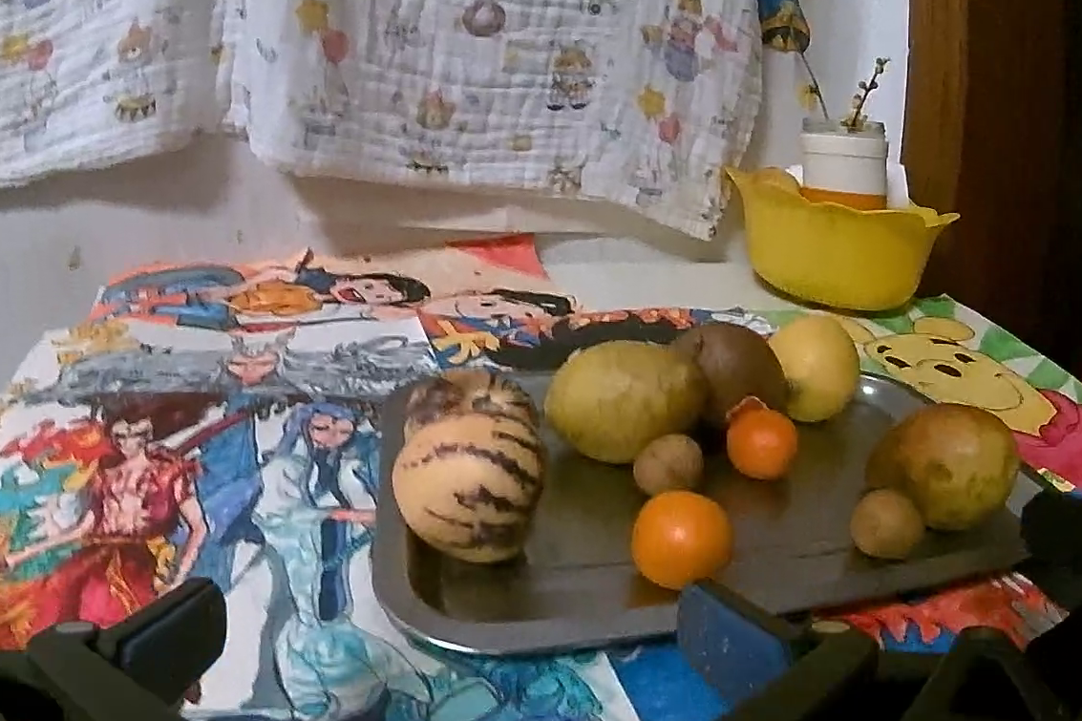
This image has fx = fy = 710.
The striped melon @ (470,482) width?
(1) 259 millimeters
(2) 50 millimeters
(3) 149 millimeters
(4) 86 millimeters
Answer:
(2)
